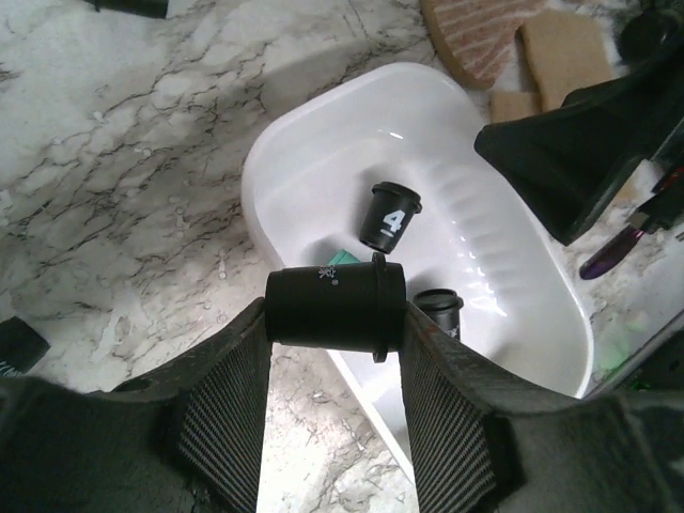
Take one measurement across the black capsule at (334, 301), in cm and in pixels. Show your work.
Physical size ≈ 4.4 cm
Opposite edges: (266, 293), (405, 311)
Size in pixels = √((405 − 266)² + (311 − 293)²) = 140 px
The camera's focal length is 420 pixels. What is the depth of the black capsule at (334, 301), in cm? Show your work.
Distance = focal length × physical size ÷ size in pixels = 420 × 4.4 ÷ 140 = 13.2 cm
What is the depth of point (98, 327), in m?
0.24
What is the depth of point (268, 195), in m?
0.27
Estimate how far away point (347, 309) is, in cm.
12.9
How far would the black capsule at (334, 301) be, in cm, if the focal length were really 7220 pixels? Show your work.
Distance = focal length × physical size ÷ size in pixels = 7220 × 4.4 ÷ 140 = 226.9 cm
